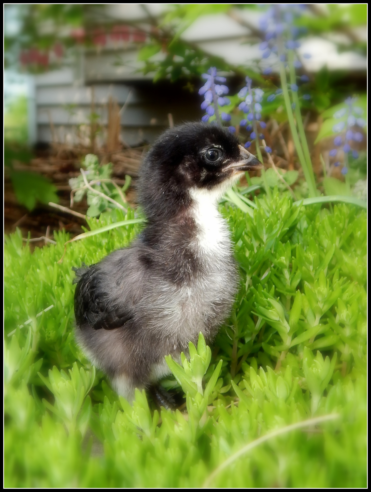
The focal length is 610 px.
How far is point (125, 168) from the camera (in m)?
0.493
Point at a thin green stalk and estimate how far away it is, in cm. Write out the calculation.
Location: (299, 117)
Edges: (288, 50), (315, 187)
Size in pixels = √((315 − 288)² + (187 − 50)²) = 140 px
True size ≈ 8.5 cm
Distance = focal length × true size / size in pixels = 610 × 8.5 / 140 = 37.0 cm
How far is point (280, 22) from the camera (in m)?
0.274
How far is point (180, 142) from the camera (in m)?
0.260
